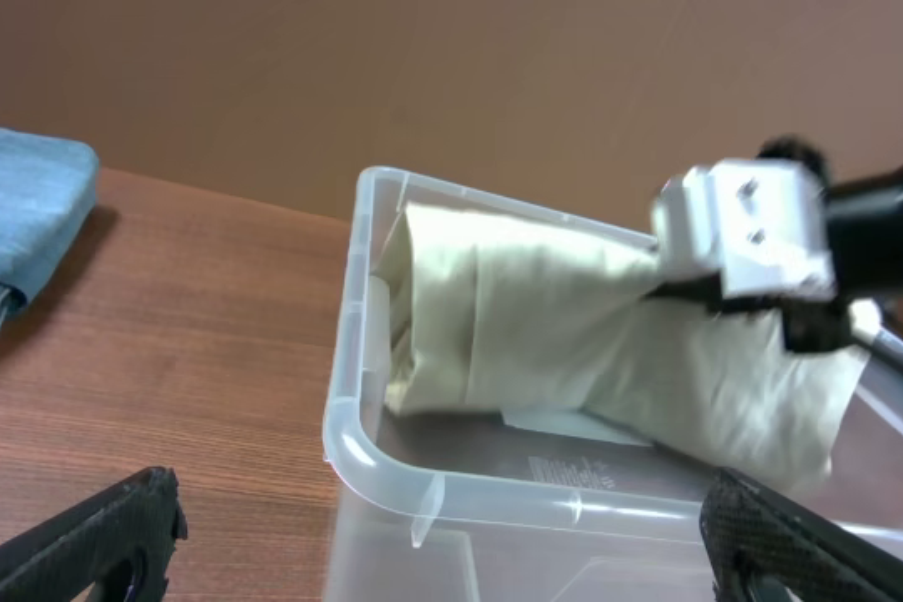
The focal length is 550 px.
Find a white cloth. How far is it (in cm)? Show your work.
Location: (527, 326)
Endpoints: (392, 303), (851, 392)
Apparent size = √((851 - 392)² + (392 - 303)²) = 468 px
Real size ≈ 28.9 cm
Distance from the camera = focal length · real size / apparent size = 550 · 28.9 / 468 = 34.0 cm
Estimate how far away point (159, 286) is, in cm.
41.4
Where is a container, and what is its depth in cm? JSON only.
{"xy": [497, 510], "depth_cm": 15.7}
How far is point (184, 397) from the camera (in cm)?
32.7
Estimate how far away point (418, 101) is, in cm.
54.1
